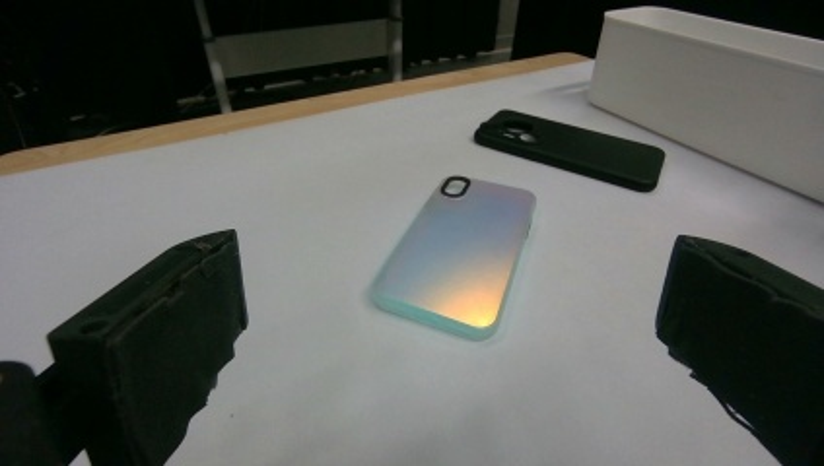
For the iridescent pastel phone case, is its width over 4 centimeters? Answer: Yes
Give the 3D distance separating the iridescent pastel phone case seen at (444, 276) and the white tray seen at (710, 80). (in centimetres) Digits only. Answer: 31.7
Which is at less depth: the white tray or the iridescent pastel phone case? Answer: iridescent pastel phone case
